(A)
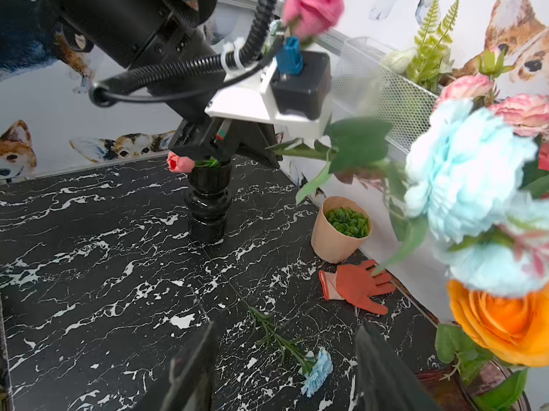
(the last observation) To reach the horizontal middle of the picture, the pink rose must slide left.
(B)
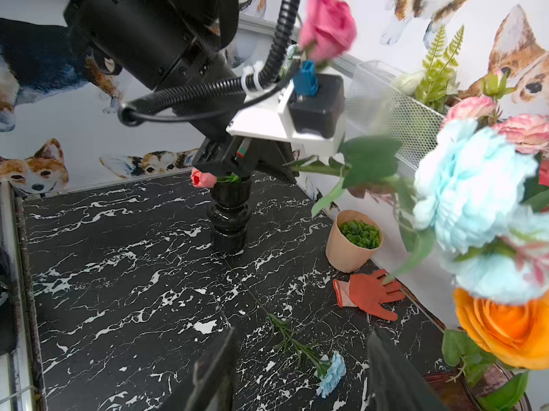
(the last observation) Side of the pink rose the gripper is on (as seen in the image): left
